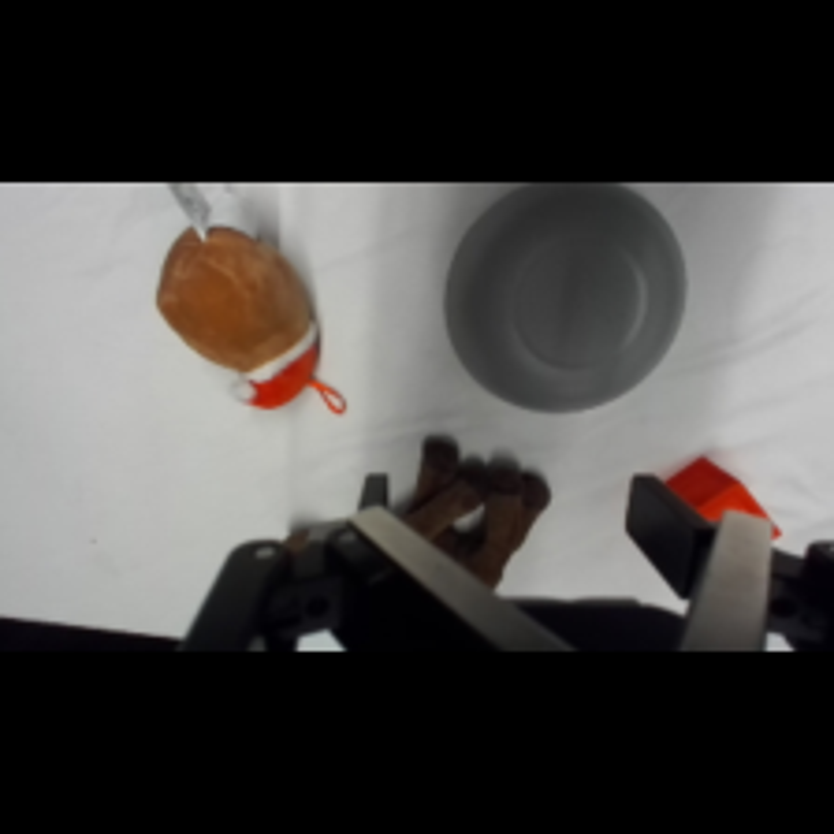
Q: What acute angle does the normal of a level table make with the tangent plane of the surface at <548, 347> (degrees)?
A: 85
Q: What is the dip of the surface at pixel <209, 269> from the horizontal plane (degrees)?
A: 14
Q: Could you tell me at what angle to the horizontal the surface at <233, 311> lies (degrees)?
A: 15
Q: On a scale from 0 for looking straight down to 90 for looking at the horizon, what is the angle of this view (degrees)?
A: 16
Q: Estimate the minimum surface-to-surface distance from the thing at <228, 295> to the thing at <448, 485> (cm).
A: 7.5
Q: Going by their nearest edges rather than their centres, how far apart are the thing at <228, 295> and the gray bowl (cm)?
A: 9.6
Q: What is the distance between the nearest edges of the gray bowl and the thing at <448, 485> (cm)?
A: 6.2
